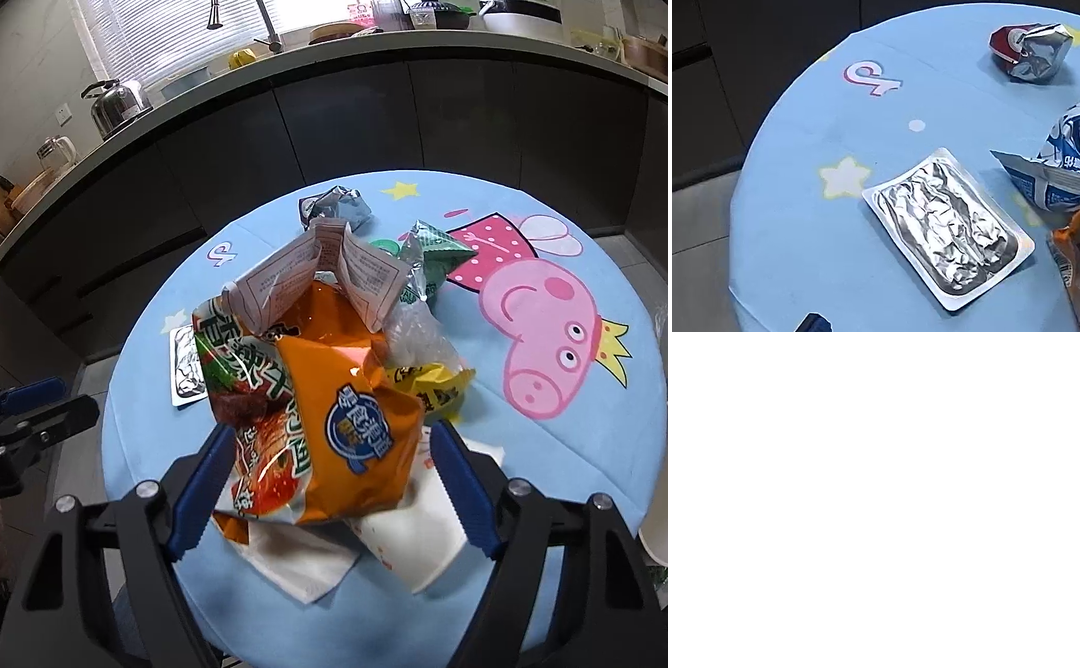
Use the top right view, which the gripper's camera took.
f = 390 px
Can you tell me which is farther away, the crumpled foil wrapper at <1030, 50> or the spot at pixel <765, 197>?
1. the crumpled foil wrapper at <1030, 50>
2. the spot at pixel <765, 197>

1

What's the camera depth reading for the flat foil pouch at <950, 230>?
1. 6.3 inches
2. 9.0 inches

2

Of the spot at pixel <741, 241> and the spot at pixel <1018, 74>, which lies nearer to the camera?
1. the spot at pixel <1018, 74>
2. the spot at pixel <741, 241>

2

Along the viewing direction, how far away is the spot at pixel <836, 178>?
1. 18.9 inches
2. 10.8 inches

2

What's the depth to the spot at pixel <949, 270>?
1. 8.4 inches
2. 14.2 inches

1

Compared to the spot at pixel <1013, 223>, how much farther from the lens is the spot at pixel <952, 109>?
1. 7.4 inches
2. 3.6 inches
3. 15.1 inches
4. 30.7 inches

2

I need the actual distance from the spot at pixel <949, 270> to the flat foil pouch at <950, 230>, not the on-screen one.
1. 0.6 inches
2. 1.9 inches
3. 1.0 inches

3

